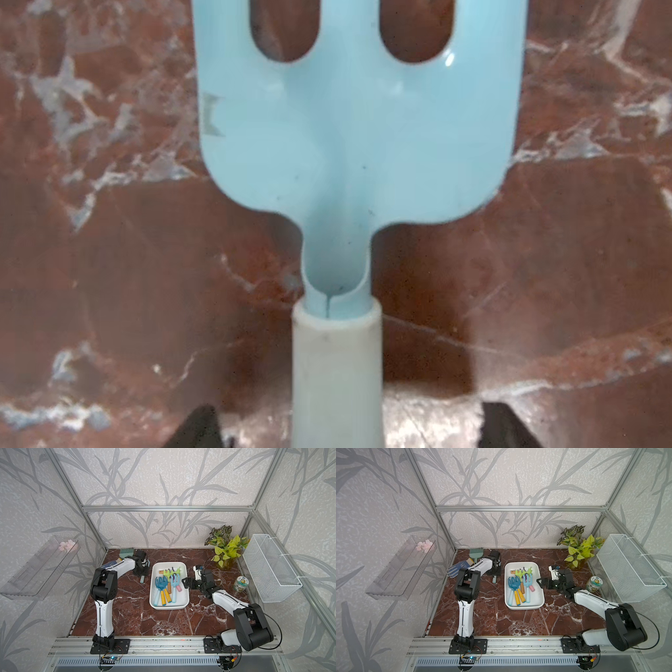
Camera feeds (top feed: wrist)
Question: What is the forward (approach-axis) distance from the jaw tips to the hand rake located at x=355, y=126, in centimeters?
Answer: 1.7 centimeters

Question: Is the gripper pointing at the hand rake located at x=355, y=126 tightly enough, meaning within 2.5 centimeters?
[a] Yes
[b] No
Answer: b

